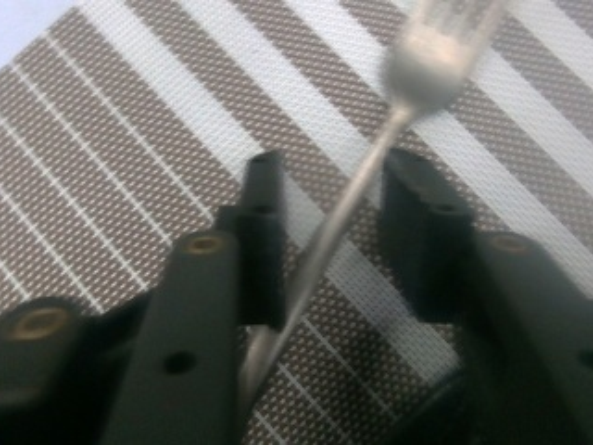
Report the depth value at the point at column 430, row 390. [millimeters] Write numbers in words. One hundred three millimetres.
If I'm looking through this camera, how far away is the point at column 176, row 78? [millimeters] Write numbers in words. One hundred fifteen millimetres.
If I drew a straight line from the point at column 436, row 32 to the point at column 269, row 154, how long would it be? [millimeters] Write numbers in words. Fifty-eight millimetres.
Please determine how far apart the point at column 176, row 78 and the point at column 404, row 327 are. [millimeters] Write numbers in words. Ninety-four millimetres.
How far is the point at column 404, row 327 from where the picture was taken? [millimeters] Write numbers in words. One hundred six millimetres.
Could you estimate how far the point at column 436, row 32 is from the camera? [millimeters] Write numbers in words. One hundred ten millimetres.
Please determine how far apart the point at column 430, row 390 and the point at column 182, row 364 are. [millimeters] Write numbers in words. Seventy-five millimetres.
